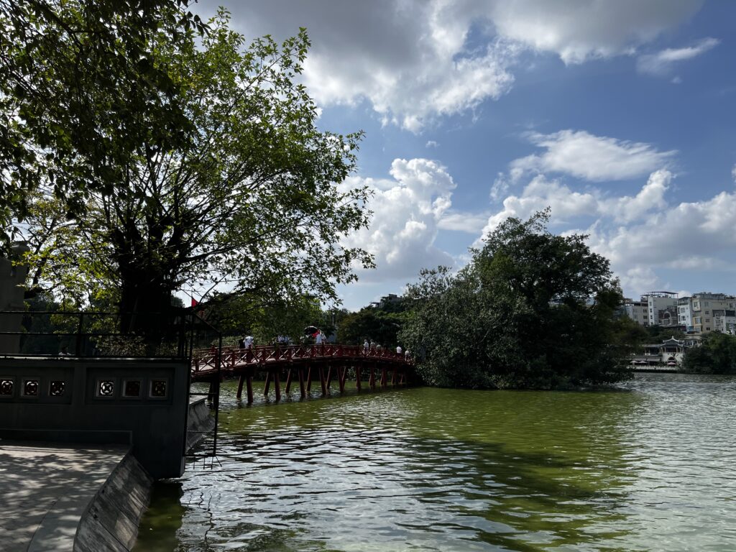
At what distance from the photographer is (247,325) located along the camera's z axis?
21703mm

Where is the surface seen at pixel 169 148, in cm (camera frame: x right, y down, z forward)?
(-347, -223, 1033)

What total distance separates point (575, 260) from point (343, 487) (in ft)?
132

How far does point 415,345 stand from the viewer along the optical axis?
47406 millimetres

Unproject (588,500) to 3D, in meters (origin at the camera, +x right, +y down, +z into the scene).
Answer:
(3.72, 3.80, 9.99)

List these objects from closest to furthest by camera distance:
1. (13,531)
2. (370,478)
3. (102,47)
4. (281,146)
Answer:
(13,531), (102,47), (370,478), (281,146)

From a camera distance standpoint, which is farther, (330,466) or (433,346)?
(433,346)

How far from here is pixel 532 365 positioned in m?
42.2

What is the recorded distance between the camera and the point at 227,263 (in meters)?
19.9

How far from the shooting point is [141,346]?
16125 mm

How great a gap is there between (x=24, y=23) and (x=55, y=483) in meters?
7.16

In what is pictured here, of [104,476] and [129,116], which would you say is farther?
[129,116]

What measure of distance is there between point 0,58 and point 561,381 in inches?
1552

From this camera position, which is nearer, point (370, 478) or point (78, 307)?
point (370, 478)

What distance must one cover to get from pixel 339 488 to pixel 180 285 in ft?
36.2

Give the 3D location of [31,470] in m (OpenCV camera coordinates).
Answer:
(-4.57, 2.64, 8.02)

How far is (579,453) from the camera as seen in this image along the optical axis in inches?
587

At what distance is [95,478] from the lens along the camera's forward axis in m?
7.66

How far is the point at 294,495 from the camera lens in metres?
10.2

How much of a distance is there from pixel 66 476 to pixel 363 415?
17.5m

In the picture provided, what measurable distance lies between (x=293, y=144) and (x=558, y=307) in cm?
3273

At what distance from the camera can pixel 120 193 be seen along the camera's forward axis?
34.1 ft

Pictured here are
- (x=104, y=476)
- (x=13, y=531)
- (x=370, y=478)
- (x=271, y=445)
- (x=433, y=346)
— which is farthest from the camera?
(x=433, y=346)
